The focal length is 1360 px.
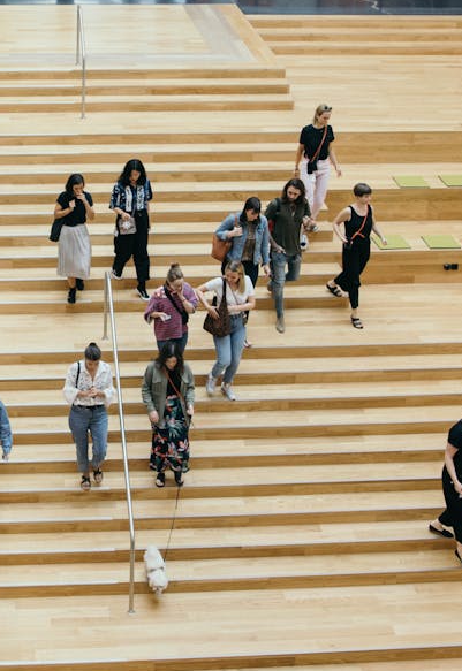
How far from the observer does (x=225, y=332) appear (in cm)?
1060

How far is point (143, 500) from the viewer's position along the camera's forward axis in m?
10.6

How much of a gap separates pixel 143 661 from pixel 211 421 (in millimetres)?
2264

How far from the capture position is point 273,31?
17.3 m

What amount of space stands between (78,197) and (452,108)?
19.1 feet

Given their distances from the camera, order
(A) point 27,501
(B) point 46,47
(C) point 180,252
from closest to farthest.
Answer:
(A) point 27,501 < (C) point 180,252 < (B) point 46,47

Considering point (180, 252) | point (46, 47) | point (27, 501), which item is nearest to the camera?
point (27, 501)

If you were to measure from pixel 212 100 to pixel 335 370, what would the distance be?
4.31m

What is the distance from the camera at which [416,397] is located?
1158 centimetres

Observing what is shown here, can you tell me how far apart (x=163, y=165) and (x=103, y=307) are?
2137 millimetres

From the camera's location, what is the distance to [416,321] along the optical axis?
12.3m

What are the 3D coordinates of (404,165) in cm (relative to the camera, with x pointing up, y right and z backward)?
(179, 183, -1429)

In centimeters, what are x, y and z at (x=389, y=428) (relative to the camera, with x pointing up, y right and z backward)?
(-77, 131, -1139)

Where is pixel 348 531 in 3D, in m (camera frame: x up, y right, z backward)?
(-1.50, 0.90, -10.65)

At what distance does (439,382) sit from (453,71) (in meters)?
6.24

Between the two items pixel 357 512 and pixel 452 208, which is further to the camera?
pixel 452 208

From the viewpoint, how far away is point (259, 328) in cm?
1203

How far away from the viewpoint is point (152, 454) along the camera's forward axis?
34.4 feet

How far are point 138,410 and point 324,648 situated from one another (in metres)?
2.49

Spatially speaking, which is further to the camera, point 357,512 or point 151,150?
point 151,150

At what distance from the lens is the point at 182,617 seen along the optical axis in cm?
992

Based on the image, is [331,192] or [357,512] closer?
[357,512]

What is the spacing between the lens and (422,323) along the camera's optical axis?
484 inches
